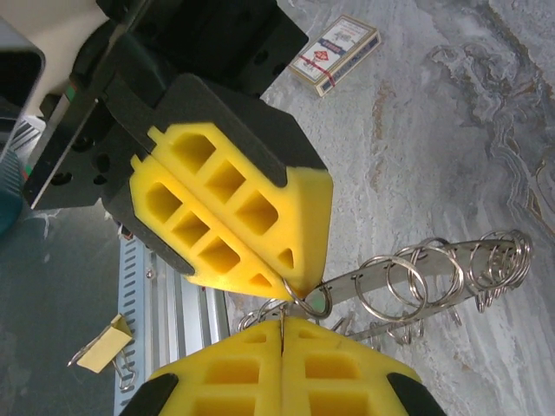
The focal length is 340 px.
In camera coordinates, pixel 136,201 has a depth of 101 mm.
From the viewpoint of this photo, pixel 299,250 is 96 mm away.
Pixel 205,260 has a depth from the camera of 104 mm.
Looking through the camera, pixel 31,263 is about 495 mm away.
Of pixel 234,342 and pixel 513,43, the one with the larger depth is pixel 513,43.
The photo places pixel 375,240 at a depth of 279 mm.
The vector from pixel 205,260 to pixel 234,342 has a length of 33 mm.
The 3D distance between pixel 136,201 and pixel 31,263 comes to 516 mm.
